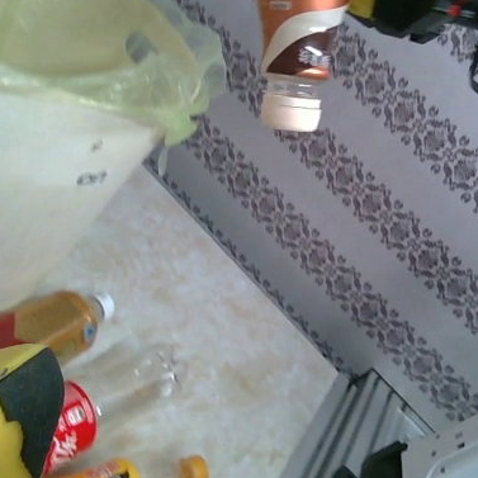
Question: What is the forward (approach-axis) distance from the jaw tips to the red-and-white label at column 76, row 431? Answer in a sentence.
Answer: The forward offset of the red-and-white label at column 76, row 431 from the gripper's fingertips along the gripper's pointing direction is 19.9 cm.

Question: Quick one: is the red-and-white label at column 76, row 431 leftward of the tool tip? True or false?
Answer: true

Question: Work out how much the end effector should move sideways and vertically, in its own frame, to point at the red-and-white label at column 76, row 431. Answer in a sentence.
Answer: The sideways and vertical offset from the gripper's axis to the red-and-white label at column 76, row 431 is 18.3 cm left and 27.2 cm down.

